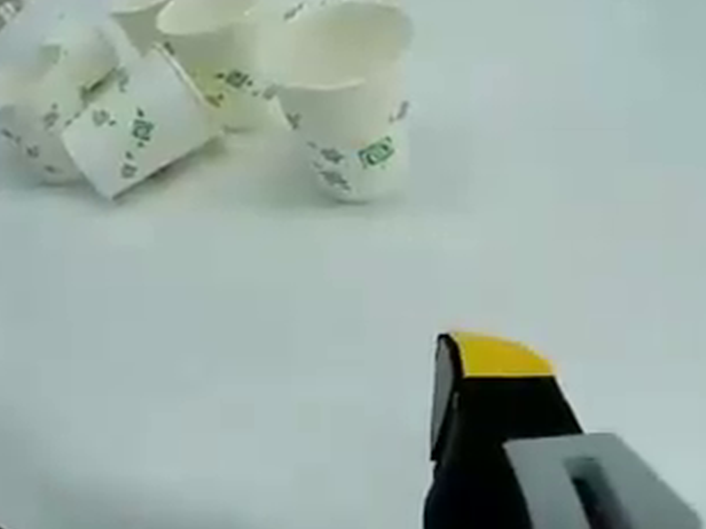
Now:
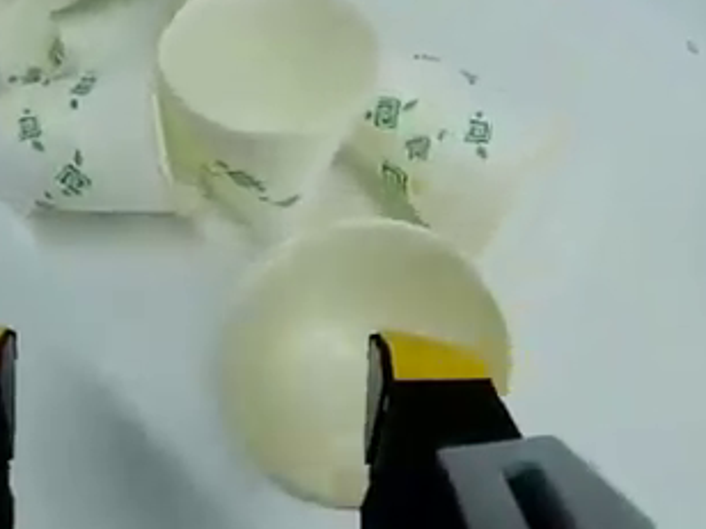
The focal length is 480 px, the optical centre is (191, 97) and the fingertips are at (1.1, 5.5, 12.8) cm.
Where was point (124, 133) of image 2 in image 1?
[166, 89]
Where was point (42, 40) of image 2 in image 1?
[77, 93]
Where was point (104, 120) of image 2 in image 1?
[146, 86]
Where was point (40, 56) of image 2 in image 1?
[78, 103]
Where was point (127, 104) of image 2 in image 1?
[160, 75]
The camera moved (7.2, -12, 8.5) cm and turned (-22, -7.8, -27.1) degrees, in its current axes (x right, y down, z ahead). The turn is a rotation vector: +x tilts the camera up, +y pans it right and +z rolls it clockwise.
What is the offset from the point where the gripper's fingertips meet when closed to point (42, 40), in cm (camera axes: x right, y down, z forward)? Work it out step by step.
In image 1: (77, 93)
Lens distortion: small
With the camera's turn undone = (77, 93) rotated by (22, 7.8, 27.1) degrees = (196, -134)
Parallax in y = -134 − 40 = -174 px
Pixels from centre = -134 − 97 = -231 px
Depth = (focal length × move down − pixels from centre × move ahead) ÷ parallax = (480 × (-12) − (-231) × 8.5) ÷ (-174) = (-5760 − (-1963.5)) ÷ (-174) = -3796.5 ÷ (-174) = 21.8 cm
Right of the camera ≈ -7.0 cm
Down from the camera ≈ -2.7 cm
Offset = (right, down, depth) − fingertips = (-7.0, -2.7, 21.8) − (1.1, 5.5, 12.8) = (-8.1, -8.2, 9.0) cm
Between the fingers? no
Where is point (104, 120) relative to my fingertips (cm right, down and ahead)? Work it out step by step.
In image 1: (146, 86)
Lens distortion: small
With the camera's turn undone = (146, 86) rotated by (22, 7.8, 27.1) degrees = (266, -108)
Parallax in y = -108 − 120 = -228 px
Pixels from centre = -108 − 97 = -205 px
Depth = (focal length × move down − pixels from centre × move ahead) ÷ parallax = (480 × (-12) − (-205) × 8.5) ÷ (-228) = (-5760 − (-1742.5)) ÷ (-228) = -4017.5 ÷ (-228) = 17.6 cm
Right of the camera = (x − centre x) × depth ÷ focal length = (104 − 191) × 17.6 ÷ 480 = -3.2 cm
Down from the camera = (y − centre y) × depth ÷ focal length = (120 − 97) × 17.6 ÷ 480 = 0.8 cm
Offset = (right, down, depth) − fingertips = (-3.2, 0.8, 17.6) − (1.1, 5.5, 12.8) = (-4.3, -4.7, 4.8) cm
Between the fingers? no
